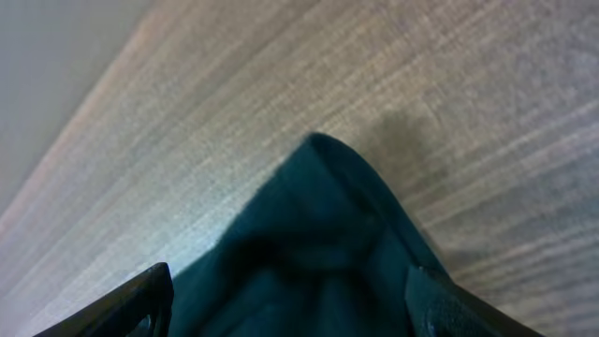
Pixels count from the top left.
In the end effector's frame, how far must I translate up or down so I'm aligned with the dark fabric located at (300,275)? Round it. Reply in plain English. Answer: In the tool frame, the vertical correction needed to align with the dark fabric located at (300,275) is 2 cm down.
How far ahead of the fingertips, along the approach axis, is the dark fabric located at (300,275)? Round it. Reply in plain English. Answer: For the fingertips to be even with the dark fabric located at (300,275), the arm must advance 2 cm.
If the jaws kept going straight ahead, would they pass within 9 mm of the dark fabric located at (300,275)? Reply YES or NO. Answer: NO
